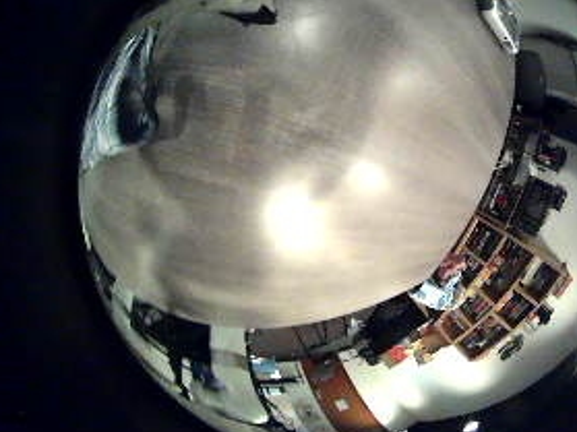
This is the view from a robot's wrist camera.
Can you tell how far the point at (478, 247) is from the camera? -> That's 78.8 cm.
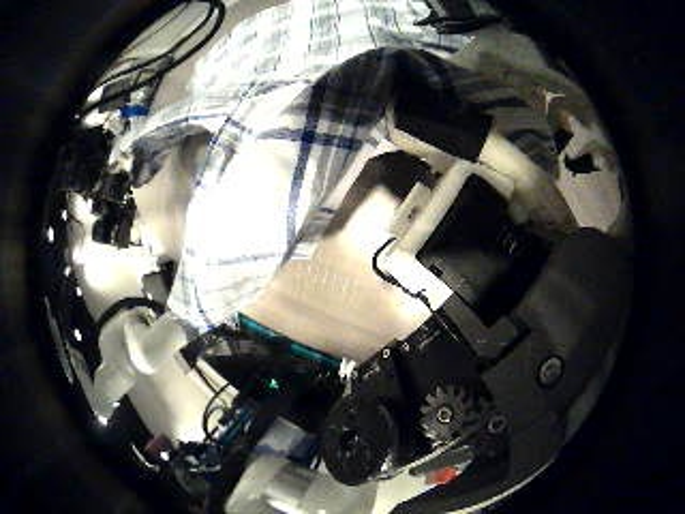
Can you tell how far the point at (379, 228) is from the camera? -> That's 13.2 cm.
